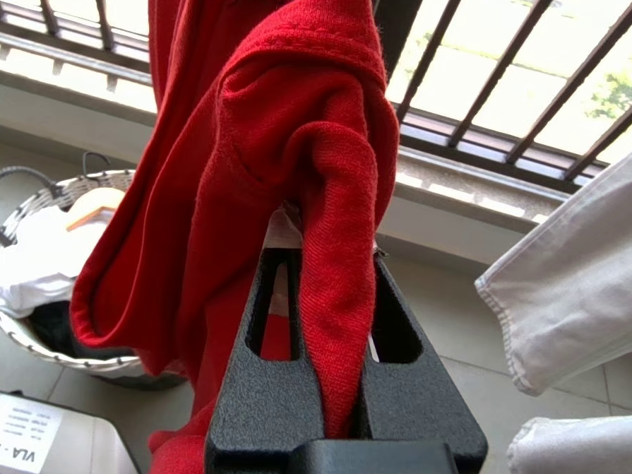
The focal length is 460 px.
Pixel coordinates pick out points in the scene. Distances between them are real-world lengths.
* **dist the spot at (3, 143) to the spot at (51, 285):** 75.4 centimetres
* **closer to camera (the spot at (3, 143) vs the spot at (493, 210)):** the spot at (493, 210)
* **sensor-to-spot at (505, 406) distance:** 103.8 centimetres
